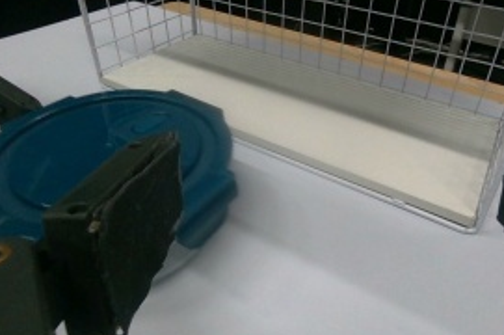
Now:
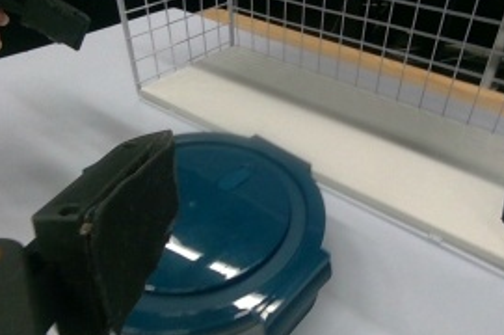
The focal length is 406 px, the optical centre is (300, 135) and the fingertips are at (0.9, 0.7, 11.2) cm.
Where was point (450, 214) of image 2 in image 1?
[412, 179]
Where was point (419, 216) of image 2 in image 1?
[383, 183]
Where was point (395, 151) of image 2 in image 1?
[357, 125]
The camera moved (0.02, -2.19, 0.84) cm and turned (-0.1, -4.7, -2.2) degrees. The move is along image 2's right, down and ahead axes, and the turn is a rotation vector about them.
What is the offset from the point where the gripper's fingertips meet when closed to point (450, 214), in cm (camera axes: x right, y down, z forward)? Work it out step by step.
Same point in image 1: (412, 179)
Lens distortion: small
Corrected for the turn = (412, 179) rotated by (0.1, 4.7, 2.2) degrees = (447, 184)
Parallax in y = 184 - 214 = -30 px
Pixels from centre = 184 - 135 = 49 px
Depth = (focal length * move down - pixels from centre * move ahead) / parallax = (406 * (-2.19) - 49 * 0.84) / (-30) = (-889.14 - 41.16) / (-30) = -930.3 / (-30) = 31.0 cm
Right of the camera ~ 11.6 cm
Down from the camera ~ 6.1 cm
Offset = (right, down, depth) - fingertips = (11.6, 6.1, 31.0) - (0.9, 0.7, 11.2) = (10.7, 5.4, 19.8) cm
Would the fingertips close on that exact spot? no
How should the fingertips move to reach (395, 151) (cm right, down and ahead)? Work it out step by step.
Same point in image 1: (357, 125)
Lens distortion: small
Corrected for the turn = (357, 125) rotated by (0.1, 4.7, 2.2) degrees = (392, 127)
Parallax in y = 127 - 151 = -24 px
Pixels from centre = 127 - 135 = -8 px
Depth = (focal length * move down - pixels from centre * move ahead) / parallax = (406 * (-2.19) - (-8) * 0.84) / (-24) = (-889.14 - (-6.72)) / (-24) = -882.42 / (-24) = 36.8 cm
Right of the camera = (x - centre x) * depth / focal length = (395 - 300) * 36.8 / 406 = 8.6 cm
Down from the camera = (y - centre y) * depth / focal length = (151 - 135) * 36.8 / 406 = 1.5 cm
Offset = (right, down, depth) - fingertips = (8.6, 1.5, 36.8) - (0.9, 0.7, 11.2) = (7.7, 0.8, 25.6) cm
Would the fingertips close on that exact spot? no
